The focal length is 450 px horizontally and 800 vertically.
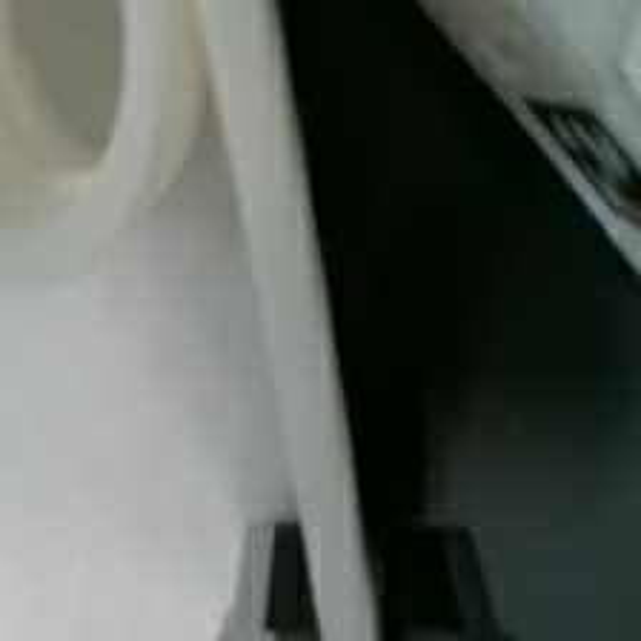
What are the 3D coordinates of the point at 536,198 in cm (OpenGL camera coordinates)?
(3.8, 1.2, -8.1)

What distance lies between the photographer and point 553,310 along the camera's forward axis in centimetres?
8.4

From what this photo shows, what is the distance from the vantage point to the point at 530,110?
0.069 metres

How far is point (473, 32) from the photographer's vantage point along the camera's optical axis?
0.212 ft

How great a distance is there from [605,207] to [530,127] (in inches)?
0.54

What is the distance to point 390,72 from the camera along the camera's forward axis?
0.250 ft

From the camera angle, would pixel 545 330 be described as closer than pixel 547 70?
No

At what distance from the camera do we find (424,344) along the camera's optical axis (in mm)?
84

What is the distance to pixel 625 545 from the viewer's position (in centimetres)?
9.3

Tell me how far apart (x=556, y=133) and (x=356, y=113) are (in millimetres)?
31

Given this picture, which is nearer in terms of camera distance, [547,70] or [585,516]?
[547,70]

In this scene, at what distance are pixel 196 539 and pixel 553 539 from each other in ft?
0.258

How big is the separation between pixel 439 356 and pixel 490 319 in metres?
0.010

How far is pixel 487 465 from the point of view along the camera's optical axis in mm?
89

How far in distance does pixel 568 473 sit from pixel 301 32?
2.75 inches

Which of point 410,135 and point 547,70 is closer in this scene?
point 547,70

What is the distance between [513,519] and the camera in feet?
0.301

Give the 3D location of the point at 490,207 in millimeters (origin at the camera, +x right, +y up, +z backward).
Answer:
(29, 11, -81)

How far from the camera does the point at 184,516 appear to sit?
10.6 centimetres

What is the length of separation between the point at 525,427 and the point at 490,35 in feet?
0.151

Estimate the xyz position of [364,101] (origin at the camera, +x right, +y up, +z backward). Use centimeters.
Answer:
(0.7, 2.0, -7.7)
